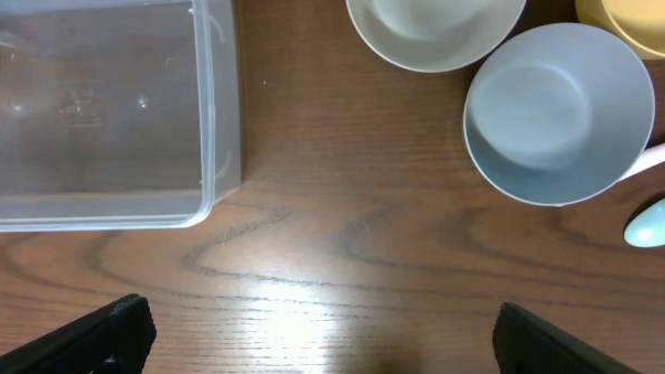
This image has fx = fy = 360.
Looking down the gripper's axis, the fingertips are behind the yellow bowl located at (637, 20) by 0.224m.
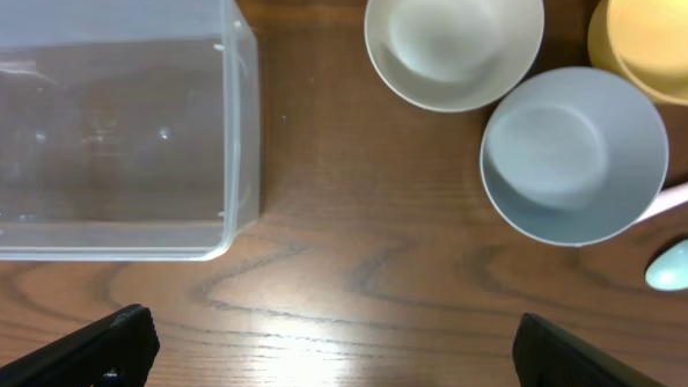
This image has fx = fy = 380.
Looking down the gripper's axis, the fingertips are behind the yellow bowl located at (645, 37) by 0.239m.
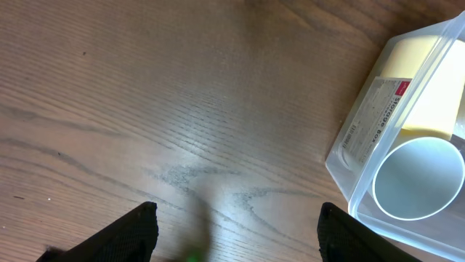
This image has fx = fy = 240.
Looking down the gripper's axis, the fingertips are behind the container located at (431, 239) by 0.077m.
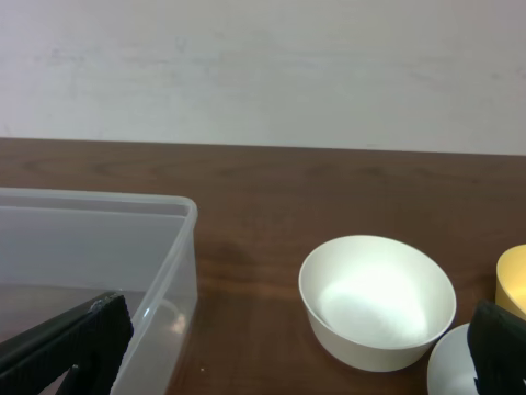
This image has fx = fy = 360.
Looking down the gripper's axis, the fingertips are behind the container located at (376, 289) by 0.192m.
